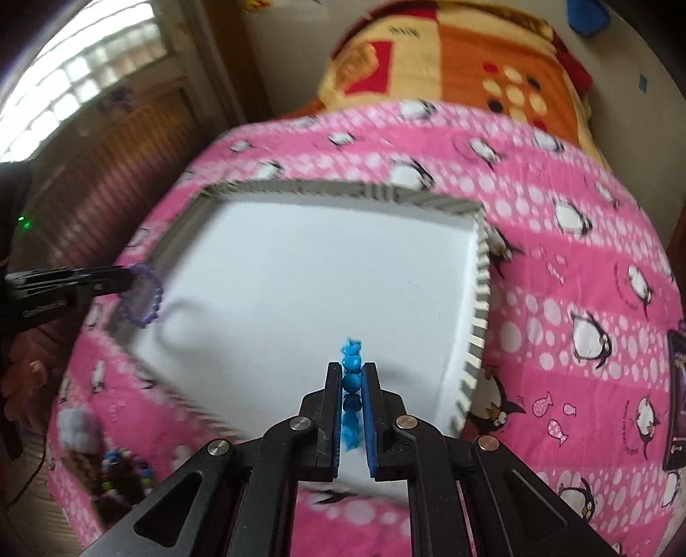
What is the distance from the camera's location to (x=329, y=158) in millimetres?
299

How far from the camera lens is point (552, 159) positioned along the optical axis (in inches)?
8.85

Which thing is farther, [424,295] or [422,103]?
[422,103]

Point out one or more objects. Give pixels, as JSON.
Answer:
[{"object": "blue bracelet", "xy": [352, 381]}]

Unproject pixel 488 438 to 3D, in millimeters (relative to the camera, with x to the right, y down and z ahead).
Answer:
(44, 41, 65)

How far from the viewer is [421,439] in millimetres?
69

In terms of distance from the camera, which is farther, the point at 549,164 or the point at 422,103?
the point at 422,103

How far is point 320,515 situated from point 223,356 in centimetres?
14.1

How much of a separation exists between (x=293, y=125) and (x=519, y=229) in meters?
0.380

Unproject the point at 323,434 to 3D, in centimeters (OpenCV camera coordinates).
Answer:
(-0.7, 4.1, 7.5)

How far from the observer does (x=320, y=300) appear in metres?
0.208

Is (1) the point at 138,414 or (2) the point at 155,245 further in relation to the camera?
(2) the point at 155,245

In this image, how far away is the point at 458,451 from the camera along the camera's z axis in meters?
0.066

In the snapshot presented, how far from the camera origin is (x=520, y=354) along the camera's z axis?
0.525 ft

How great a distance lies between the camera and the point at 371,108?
1.029 ft

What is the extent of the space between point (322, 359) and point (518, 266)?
184 mm

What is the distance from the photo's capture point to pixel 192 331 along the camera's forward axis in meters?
0.214

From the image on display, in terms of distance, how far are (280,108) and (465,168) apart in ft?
2.167
